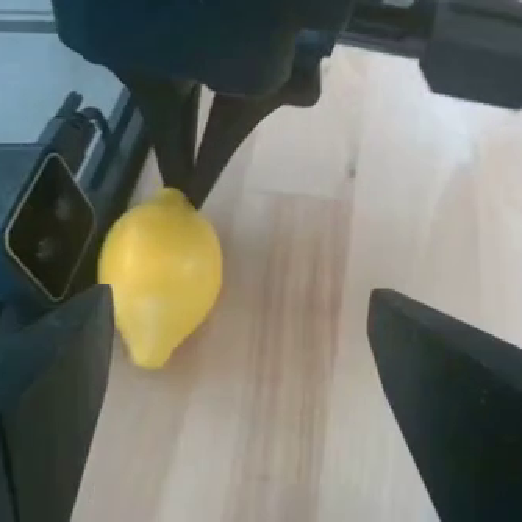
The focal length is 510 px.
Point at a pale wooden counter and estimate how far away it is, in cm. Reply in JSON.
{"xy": [446, 194], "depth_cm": 19.8}
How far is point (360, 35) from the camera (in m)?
0.136
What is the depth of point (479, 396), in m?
0.072
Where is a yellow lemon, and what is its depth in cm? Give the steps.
Pixel: (160, 277)
Edge pixels: (107, 231), (204, 320)
Size in pixels = √((204 - 107)² + (320 - 231)²) = 132 px
Actual size ≈ 4.4 cm
Depth = focal length · actual size / size in pixels = 510 · 4.4 / 132 = 17.0 cm
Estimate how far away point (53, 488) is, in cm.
7.6
